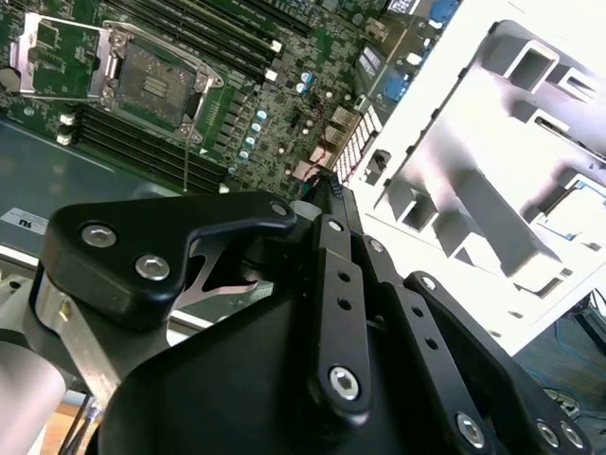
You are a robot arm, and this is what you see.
Is the spot at <603, 293> out past 890 millimeters from the camera?
Answer:
yes
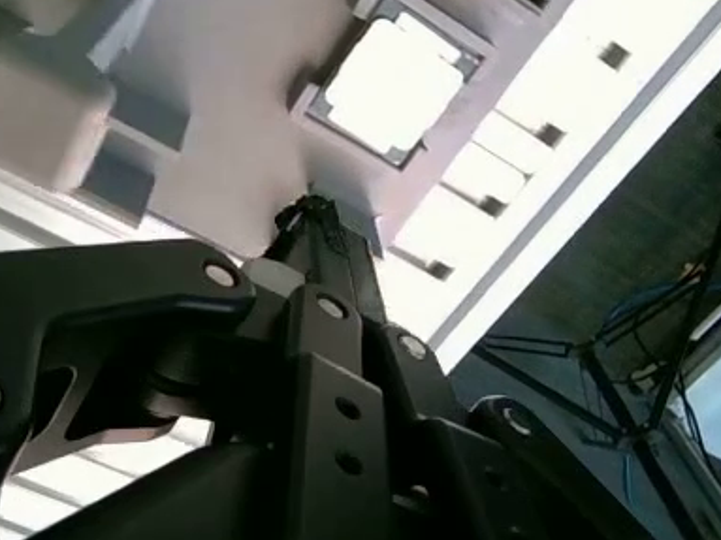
Is the spot at <140, 245> out past 180 millimeters from the camera?
Answer:
no
